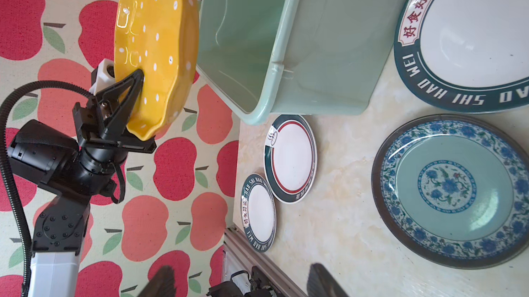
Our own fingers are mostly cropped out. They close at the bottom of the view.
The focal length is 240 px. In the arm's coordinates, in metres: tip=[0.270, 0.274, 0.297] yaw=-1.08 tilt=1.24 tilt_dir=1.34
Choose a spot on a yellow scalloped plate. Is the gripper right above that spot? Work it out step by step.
Yellow scalloped plate: at (156, 26)
Spot straight below the gripper: (518, 231)
Offset right in the picture ≈ -0.151 m
Offset up in the picture ≈ 0.199 m
Picture right, in the arm's axes = (cos(yaw), sin(yaw)) = (cos(-1.08), sin(-1.08)) = (0.471, -0.882)
Picture up, in the arm's axes = (-sin(yaw), cos(yaw)) = (0.882, 0.471)
Move = offset right × picture right + offset up × picture up = -0.151 × (0.471, -0.882) + 0.199 × (0.882, 0.471) = (0.104, 0.227) m
New position = tip + move = (0.270, 0.274) + (0.104, 0.227) = (0.374, 0.501) m
Distance to move = √(0.104² + 0.227²) = 0.250 m
Lined up (within 0.02 m)? 0.250 ≥ 0.02, so no
